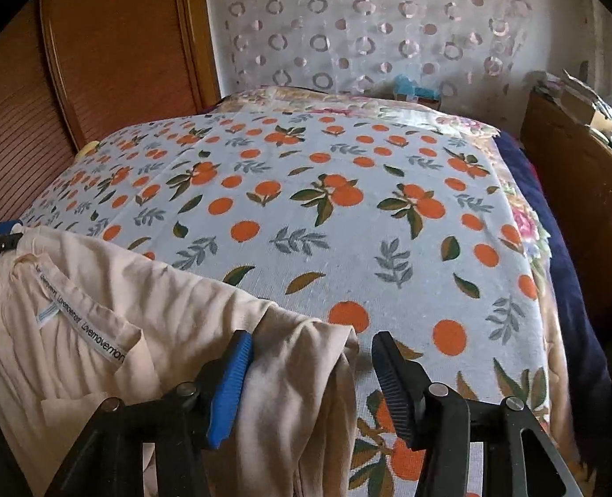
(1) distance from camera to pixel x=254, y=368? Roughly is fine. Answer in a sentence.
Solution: The estimated depth of pixel x=254, y=368 from the camera is 0.10 metres.
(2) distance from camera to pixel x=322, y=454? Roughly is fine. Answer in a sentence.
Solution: The estimated depth of pixel x=322, y=454 from the camera is 0.08 metres.
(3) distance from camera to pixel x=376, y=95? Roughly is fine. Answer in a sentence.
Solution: The estimated depth of pixel x=376, y=95 from the camera is 1.67 metres.
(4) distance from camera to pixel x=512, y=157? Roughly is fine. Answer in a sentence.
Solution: The estimated depth of pixel x=512, y=157 from the camera is 0.78 metres.
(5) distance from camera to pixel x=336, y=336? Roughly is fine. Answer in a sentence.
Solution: The estimated depth of pixel x=336, y=336 from the camera is 0.11 metres.
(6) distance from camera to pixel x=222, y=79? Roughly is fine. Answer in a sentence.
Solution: The estimated depth of pixel x=222, y=79 from the camera is 1.89 metres.
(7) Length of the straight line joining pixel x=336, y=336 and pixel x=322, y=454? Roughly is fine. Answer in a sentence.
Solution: The direct distance between pixel x=336, y=336 and pixel x=322, y=454 works out to 0.05 metres.
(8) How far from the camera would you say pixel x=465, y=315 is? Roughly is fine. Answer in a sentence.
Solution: The estimated depth of pixel x=465, y=315 from the camera is 0.13 metres.
